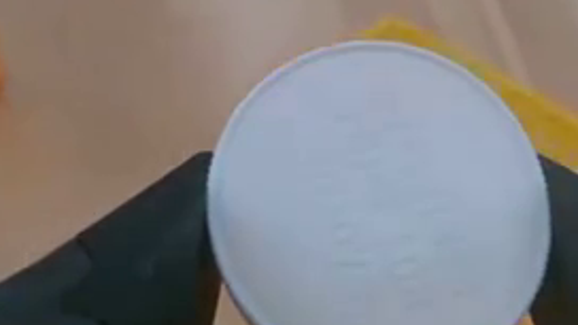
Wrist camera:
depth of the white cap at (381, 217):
0.085 m
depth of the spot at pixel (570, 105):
0.344 m
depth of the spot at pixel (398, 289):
0.083 m
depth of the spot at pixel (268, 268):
0.084 m
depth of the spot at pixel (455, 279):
0.083 m
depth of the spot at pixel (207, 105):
0.316 m
